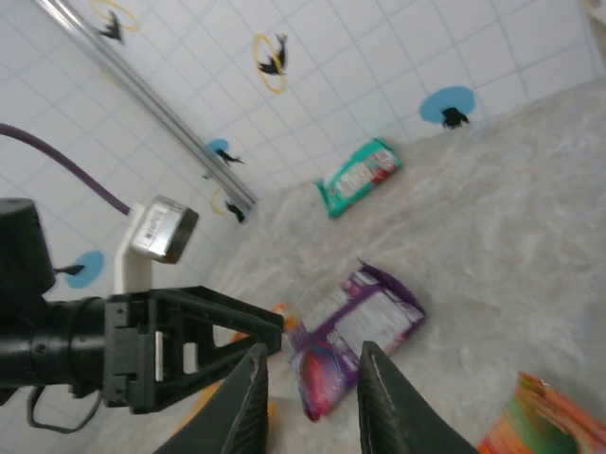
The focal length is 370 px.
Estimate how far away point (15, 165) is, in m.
0.672
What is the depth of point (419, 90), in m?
0.586
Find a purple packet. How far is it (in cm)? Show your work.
Location: (371, 307)
Endpoints: (297, 381), (402, 284)
Size in pixels = √((402 − 297)² + (381 − 284)²) = 143 px
Real size ≈ 14.7 cm
Depth = focal length × real size ÷ size in pixels = 370 × 14.7 ÷ 143 = 38.0 cm
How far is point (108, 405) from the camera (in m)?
0.206
